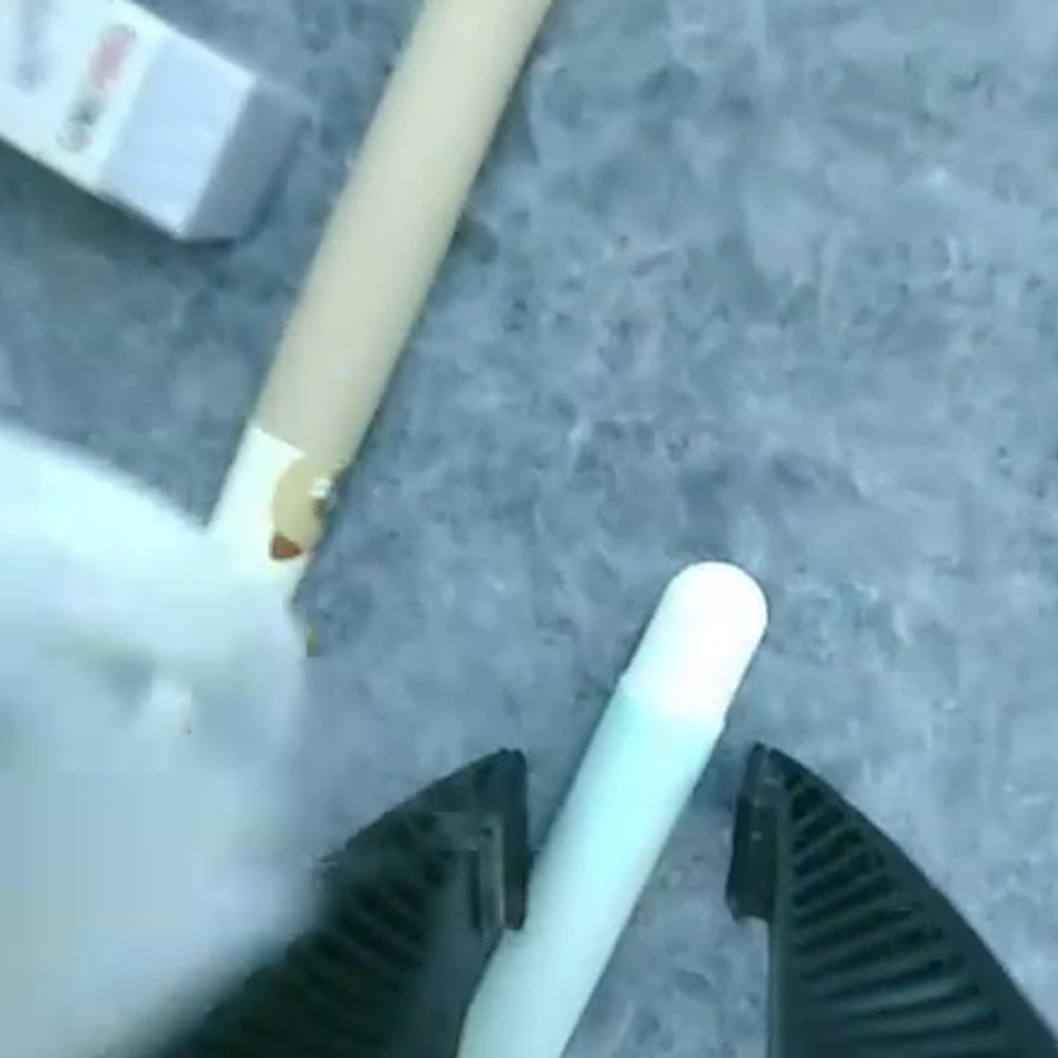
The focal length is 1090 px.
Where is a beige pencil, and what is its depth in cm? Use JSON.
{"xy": [387, 242], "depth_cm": 10.4}
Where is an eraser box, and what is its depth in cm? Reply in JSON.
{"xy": [73, 83], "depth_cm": 9.6}
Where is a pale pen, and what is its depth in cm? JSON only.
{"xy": [650, 728], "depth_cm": 11.5}
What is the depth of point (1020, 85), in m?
0.104
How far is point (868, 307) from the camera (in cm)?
11.0
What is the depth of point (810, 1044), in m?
0.084
